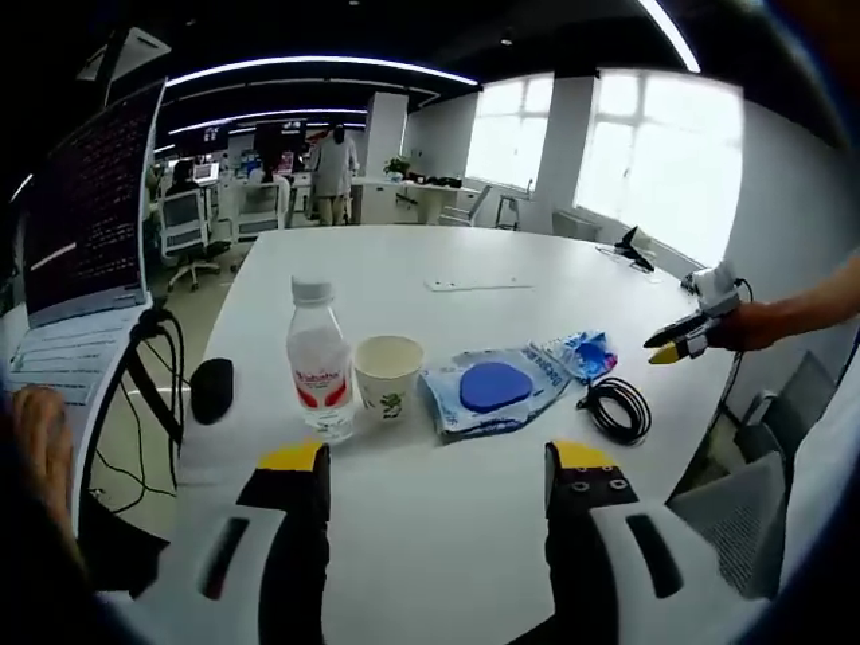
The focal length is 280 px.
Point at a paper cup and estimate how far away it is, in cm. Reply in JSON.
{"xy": [386, 359], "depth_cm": 29.7}
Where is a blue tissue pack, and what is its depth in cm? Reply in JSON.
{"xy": [530, 376], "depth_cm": 39.4}
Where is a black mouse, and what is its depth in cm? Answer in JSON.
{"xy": [212, 375], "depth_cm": 27.1}
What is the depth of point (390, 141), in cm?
486.8
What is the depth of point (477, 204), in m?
2.45
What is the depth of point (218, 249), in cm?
249.3
